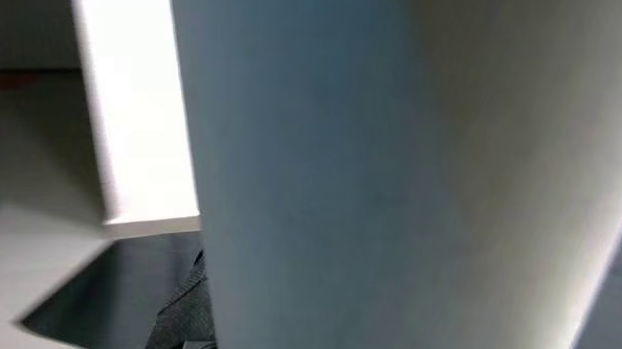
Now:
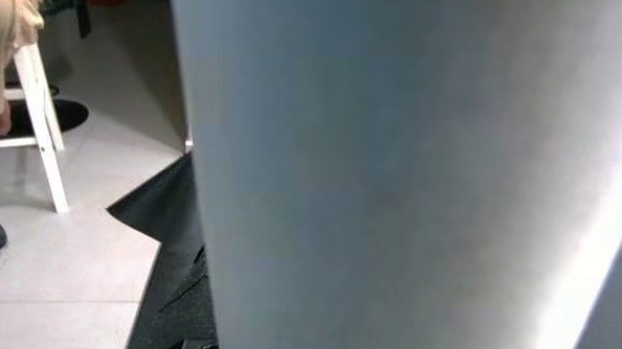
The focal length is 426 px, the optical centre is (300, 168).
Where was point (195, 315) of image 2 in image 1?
on the gripper
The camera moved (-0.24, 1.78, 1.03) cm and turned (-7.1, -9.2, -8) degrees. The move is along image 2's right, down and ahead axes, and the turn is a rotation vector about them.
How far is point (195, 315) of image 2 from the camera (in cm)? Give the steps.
Same point in image 1: it moves with the camera, so can't triangulate
Estimated depth ≈ 6.9 cm
